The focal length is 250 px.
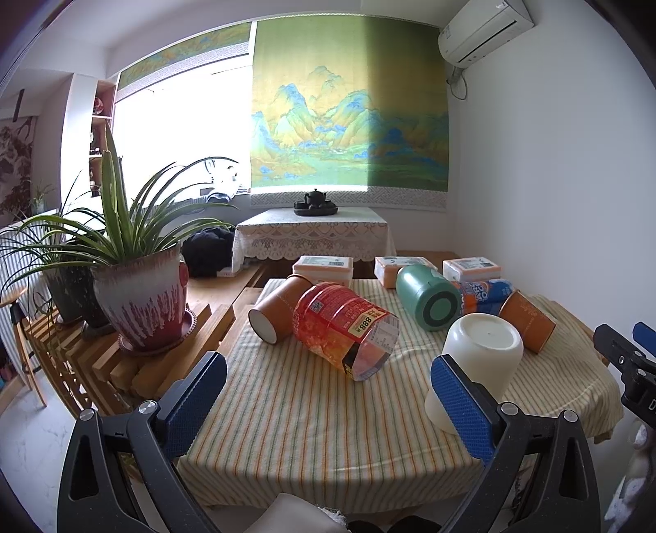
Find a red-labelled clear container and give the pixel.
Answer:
(345, 328)

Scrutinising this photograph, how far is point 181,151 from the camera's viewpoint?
1774 mm

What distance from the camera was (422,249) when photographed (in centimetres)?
185.5

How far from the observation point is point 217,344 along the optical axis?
0.37 meters

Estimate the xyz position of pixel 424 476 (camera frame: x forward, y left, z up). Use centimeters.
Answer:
(14.6, -7.7, -16.0)

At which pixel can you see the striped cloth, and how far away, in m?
[295,414], 0.212 m

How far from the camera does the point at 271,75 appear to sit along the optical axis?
1357 millimetres

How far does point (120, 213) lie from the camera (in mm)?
233

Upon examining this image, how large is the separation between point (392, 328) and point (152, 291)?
0.29 metres

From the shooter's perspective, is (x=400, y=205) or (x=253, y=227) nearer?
(x=253, y=227)

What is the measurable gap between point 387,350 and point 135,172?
113.12 inches

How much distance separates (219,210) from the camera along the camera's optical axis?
68.51 inches

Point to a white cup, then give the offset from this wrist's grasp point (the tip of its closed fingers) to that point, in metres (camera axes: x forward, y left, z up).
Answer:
(478, 361), offset (0.024, -0.110, -0.026)

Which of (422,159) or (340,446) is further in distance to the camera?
(422,159)

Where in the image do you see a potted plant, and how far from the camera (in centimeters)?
(140, 295), 25.1 centimeters

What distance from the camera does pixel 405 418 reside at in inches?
8.03

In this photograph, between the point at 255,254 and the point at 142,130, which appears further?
the point at 142,130

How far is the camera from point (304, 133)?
5.084ft

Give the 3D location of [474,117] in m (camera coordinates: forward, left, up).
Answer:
(1.232, -0.987, 1.097)

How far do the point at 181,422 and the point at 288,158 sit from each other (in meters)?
1.82

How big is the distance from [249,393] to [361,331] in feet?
0.43
